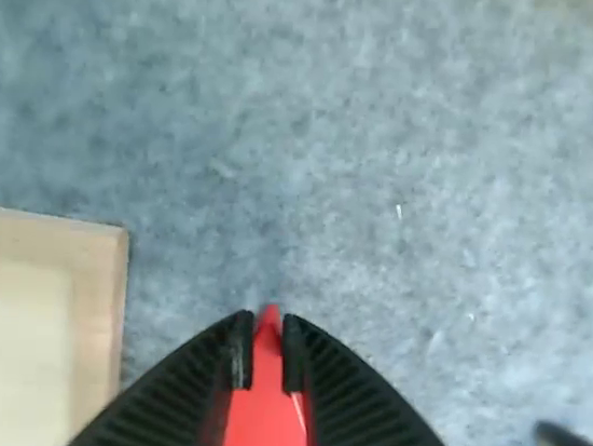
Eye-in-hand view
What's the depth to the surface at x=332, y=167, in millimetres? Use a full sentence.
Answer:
The surface at x=332, y=167 is at a depth of 121 mm.
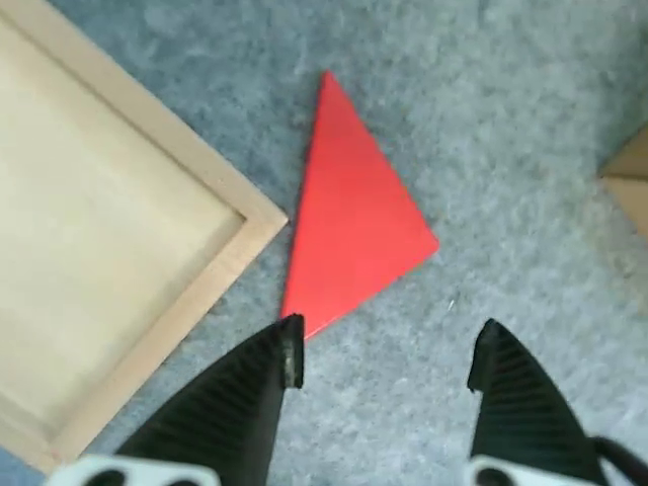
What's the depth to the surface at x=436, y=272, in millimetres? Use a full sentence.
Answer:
The surface at x=436, y=272 is at a depth of 168 mm.
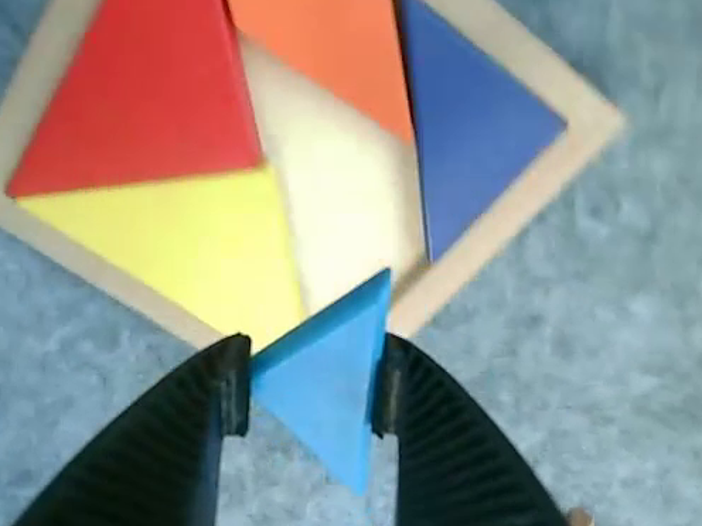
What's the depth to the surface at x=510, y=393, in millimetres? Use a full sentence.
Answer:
The surface at x=510, y=393 is at a depth of 199 mm.
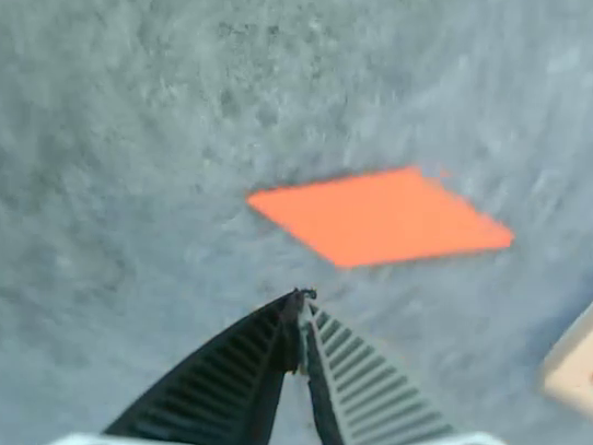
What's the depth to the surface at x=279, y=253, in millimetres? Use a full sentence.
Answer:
The surface at x=279, y=253 is at a depth of 158 mm.
